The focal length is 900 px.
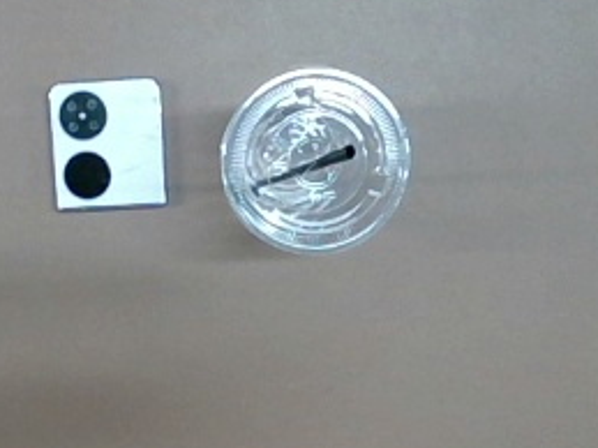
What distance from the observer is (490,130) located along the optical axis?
2.050 feet

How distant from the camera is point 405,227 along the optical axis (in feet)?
2.06

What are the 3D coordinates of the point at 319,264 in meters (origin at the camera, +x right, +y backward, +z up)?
(0.013, -0.624, -0.028)

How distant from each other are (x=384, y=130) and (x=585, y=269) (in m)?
0.24

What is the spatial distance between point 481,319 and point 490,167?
105 millimetres

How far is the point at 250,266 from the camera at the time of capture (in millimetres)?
620

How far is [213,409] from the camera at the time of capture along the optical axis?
628mm

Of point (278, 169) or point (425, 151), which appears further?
point (425, 151)

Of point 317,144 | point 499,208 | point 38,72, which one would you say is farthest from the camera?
point 499,208

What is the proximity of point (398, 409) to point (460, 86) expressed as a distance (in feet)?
0.74

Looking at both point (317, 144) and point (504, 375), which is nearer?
point (317, 144)

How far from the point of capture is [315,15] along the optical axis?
23.85 inches

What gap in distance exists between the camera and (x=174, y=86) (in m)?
0.60

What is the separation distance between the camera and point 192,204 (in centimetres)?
61.2

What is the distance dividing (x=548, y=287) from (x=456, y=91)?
5.89 inches

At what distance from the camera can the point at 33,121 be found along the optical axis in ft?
1.95

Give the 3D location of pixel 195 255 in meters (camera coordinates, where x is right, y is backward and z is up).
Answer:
(-0.073, -0.616, -0.022)
